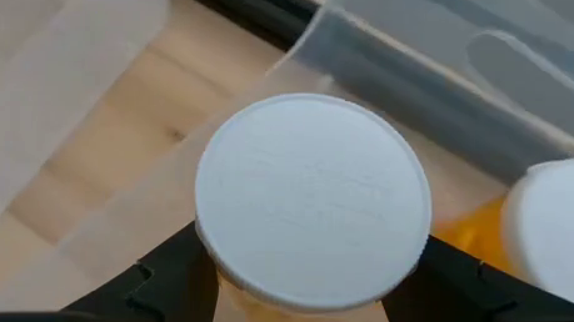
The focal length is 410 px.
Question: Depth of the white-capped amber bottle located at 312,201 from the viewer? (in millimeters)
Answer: 78 millimeters.

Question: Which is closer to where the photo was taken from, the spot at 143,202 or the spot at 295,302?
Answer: The spot at 295,302.

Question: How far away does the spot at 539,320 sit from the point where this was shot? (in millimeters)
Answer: 55 millimeters.

